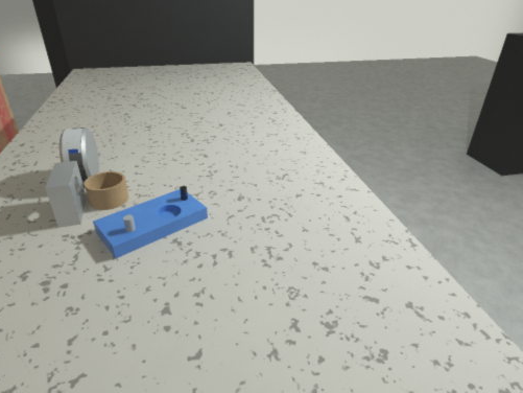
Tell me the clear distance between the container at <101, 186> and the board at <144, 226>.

3.8 cm

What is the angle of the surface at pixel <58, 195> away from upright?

0 degrees

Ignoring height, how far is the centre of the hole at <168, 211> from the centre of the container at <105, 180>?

11.5 cm

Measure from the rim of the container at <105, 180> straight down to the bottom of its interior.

3.0 cm

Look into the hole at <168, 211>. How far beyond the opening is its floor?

0.9 cm

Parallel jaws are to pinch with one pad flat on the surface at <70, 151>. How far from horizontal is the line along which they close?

36 degrees

